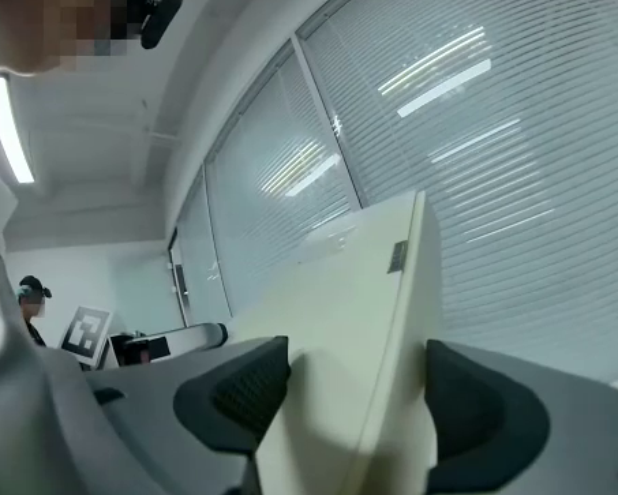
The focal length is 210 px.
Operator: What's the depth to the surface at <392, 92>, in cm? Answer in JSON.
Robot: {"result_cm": 48.3}
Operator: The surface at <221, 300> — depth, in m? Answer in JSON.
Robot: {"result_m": 1.429}
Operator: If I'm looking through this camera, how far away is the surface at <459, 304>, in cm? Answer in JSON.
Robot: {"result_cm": 41.3}
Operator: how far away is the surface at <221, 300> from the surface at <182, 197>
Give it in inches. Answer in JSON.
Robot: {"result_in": 52.1}
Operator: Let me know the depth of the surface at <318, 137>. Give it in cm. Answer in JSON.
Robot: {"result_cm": 69.5}
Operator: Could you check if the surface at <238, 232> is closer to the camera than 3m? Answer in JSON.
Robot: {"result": true}
